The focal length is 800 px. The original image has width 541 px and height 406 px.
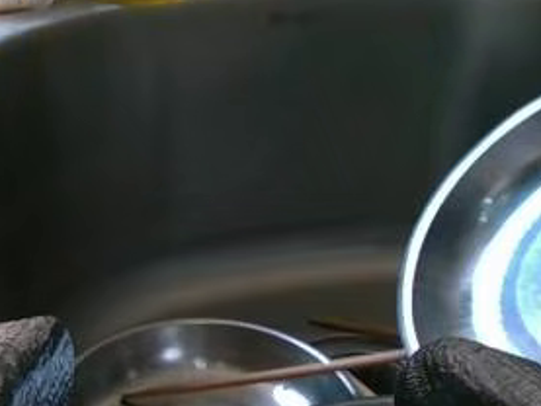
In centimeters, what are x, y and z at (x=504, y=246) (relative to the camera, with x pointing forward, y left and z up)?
(38.3, -10.8, -2.1)

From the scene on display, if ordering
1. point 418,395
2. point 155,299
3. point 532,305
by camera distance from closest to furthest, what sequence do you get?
1. point 418,395
2. point 532,305
3. point 155,299

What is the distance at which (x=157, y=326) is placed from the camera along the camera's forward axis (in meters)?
0.466

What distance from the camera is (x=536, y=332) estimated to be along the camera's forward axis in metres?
0.353

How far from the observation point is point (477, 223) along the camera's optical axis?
391mm

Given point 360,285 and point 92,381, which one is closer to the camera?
point 92,381

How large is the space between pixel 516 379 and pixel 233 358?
398 millimetres

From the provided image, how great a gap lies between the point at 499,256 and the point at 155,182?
231 mm

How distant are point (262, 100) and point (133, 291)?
6.06 inches

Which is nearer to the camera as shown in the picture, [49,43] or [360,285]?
[49,43]

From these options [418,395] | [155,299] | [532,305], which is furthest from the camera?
[155,299]

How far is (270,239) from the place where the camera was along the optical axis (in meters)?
0.570

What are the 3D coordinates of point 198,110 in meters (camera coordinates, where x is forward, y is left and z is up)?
(0.526, 0.048, 0.060)

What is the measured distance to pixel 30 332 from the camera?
0.093 metres

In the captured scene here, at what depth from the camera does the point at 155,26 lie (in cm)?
50.1

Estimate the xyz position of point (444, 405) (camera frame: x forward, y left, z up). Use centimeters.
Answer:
(9.4, -2.0, -2.4)

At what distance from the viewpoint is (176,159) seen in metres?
0.527

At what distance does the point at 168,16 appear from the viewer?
1.653ft

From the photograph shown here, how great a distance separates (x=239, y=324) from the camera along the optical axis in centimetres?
48.1

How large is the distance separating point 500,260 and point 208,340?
0.591 ft

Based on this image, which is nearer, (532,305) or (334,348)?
(532,305)

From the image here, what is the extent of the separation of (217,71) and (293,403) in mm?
219

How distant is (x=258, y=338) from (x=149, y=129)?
0.492 feet
